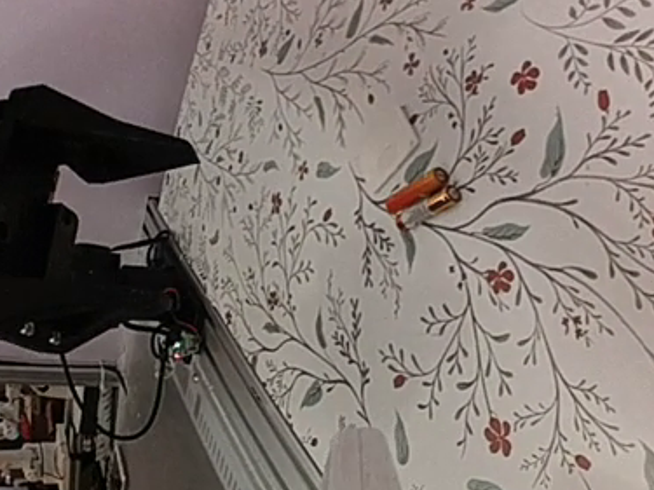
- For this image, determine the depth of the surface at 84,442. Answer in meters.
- Maybe 1.339 meters.
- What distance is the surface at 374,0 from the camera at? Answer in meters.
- Looks like 0.385 meters.
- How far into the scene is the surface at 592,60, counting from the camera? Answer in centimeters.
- Roughly 23.2 centimeters from the viewpoint.
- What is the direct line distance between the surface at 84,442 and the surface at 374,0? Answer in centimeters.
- Somewhere around 131.7 centimeters.
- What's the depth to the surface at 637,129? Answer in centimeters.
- 21.1 centimeters.
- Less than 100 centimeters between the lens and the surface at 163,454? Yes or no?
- yes
